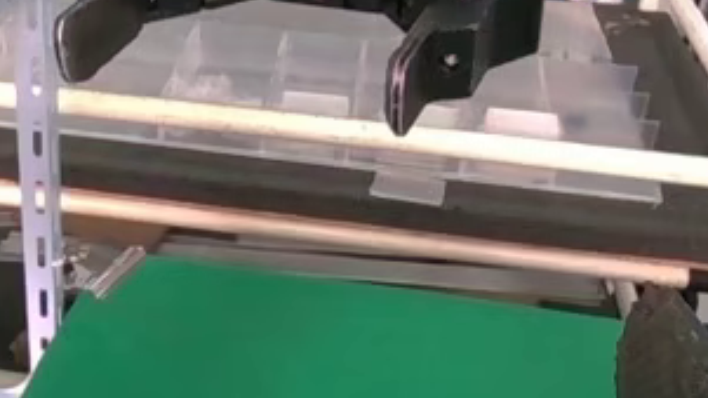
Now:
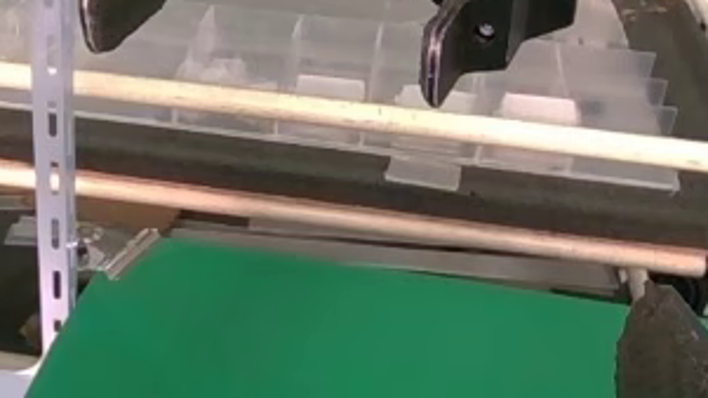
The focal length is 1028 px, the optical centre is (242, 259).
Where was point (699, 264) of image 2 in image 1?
[682, 276]
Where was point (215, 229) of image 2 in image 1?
[204, 245]
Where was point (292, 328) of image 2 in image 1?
[277, 344]
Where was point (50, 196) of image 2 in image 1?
[36, 215]
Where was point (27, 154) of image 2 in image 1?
[13, 172]
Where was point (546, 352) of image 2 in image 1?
[530, 365]
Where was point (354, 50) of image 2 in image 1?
[338, 66]
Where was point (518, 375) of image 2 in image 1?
[501, 389]
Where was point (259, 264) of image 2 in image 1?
[245, 281]
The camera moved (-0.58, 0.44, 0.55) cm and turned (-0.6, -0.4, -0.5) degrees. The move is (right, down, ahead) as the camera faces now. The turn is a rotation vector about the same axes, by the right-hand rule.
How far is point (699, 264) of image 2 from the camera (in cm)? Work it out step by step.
In image 1: (682, 276)
Lens distortion: small
Corrected for the turn = (682, 276) rotated by (0.6, 0.4, 0.5) degrees = (690, 269)
Shift in x = 690 − 699 = -9 px, too small to triangulate
Depth by eye ≈ 92.2 cm
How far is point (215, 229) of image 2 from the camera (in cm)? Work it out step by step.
In image 1: (204, 245)
Lens distortion: small
Corrected for the turn = (204, 245) rotated by (0.6, 0.4, 0.5) degrees = (211, 234)
Shift in y = 234 − 229 = 5 px, too small to triangulate
Depth by eye ≈ 102.4 cm
